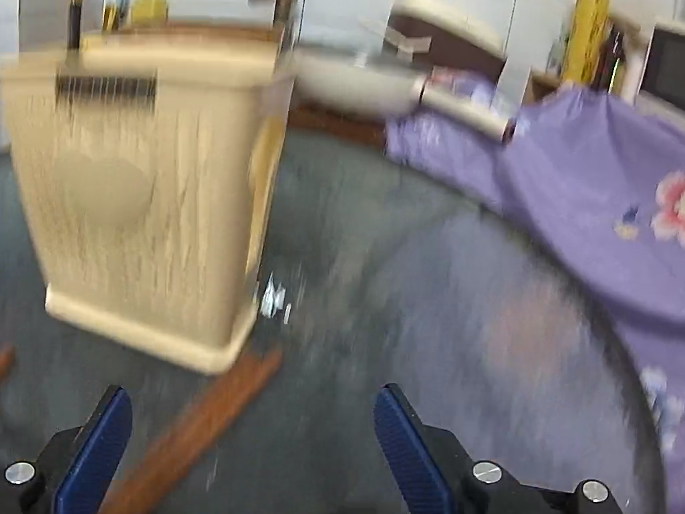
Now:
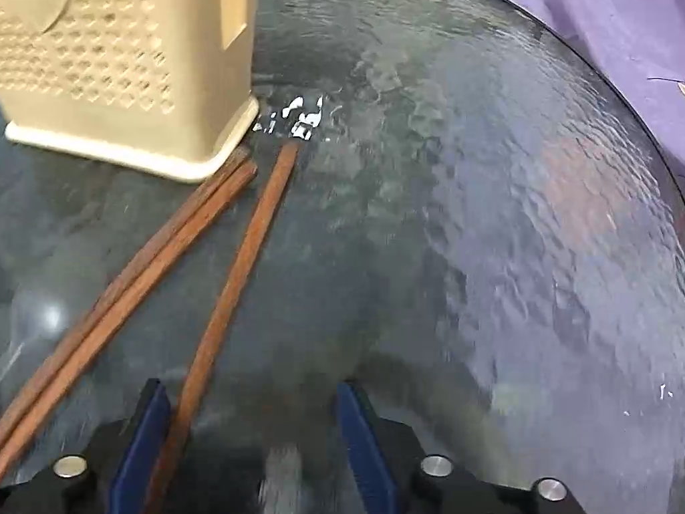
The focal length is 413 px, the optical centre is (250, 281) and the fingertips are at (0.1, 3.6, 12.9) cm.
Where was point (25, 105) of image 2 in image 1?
[70, 281]
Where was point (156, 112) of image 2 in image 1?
[190, 316]
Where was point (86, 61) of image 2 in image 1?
[138, 266]
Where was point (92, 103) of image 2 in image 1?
[136, 299]
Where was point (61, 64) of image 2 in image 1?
[116, 264]
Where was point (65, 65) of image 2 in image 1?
[119, 265]
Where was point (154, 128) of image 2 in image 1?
[187, 325]
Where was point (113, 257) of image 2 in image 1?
[145, 431]
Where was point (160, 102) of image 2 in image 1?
[196, 309]
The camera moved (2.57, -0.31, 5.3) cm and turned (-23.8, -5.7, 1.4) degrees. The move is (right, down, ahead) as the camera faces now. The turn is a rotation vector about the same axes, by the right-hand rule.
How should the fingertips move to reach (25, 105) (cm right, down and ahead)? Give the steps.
Same point in image 1: (70, 281)
Lens distortion: too large to triangulate
Estimated depth ≈ 16.8 cm
Right of the camera ≈ -11.1 cm
Down from the camera ≈ -8.7 cm
Offset = (right, down, depth) - fingertips = (-11.1, -8.7, 16.8) - (0.1, 3.6, 12.9) = (-11.2, -12.3, 3.9) cm
Would closing now pinch that exact spot? no
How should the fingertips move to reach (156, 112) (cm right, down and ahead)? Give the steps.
Same point in image 1: (190, 316)
Lens distortion: too large to triangulate
Estimated depth ≈ 14.7 cm
Right of the camera ≈ -3.6 cm
Down from the camera ≈ -6.5 cm
Offset = (right, down, depth) - fingertips = (-3.6, -6.5, 14.7) - (0.1, 3.6, 12.9) = (-3.7, -10.1, 1.8) cm
Would closing now pinch that exact spot? no
